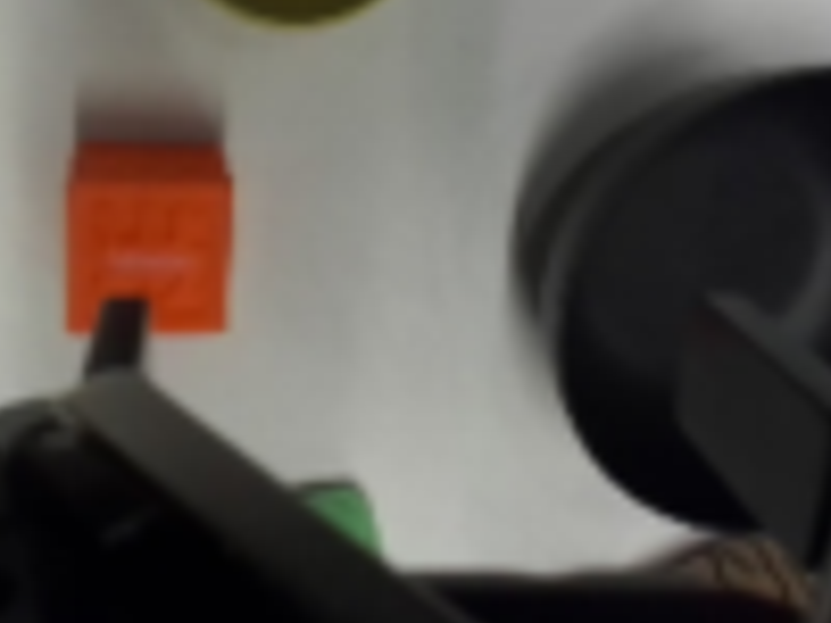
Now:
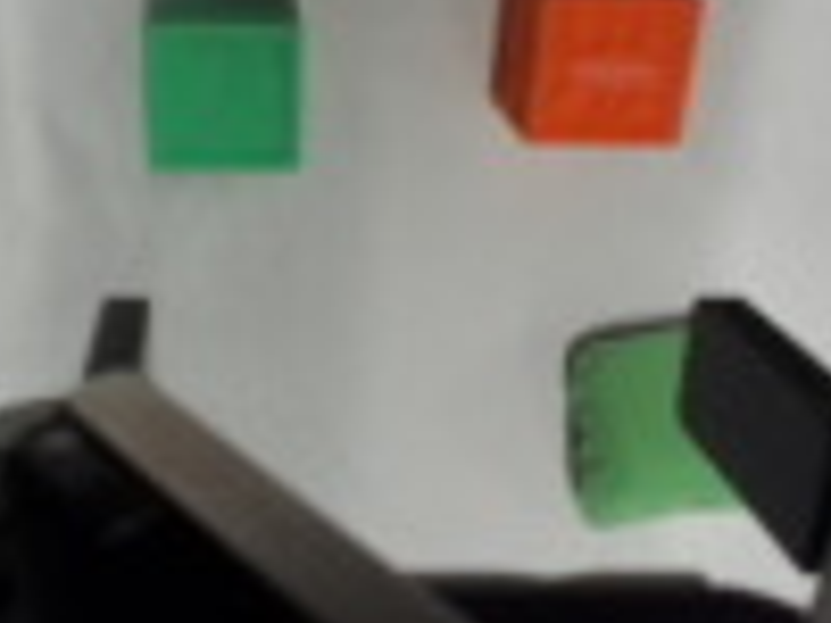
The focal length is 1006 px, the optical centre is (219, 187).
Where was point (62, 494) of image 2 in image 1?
on the gripper
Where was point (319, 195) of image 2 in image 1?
out of view
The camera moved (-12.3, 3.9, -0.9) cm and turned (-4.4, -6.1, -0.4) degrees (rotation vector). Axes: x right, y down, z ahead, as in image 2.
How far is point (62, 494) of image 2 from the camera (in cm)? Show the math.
Same point in image 1: it moves with the camera, so can't triangulate
Depth by eye ≈ 9.9 cm
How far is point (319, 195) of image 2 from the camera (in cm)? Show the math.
Same point in image 1: out of view, so can't triangulate
Depth by eye ≈ 42.1 cm
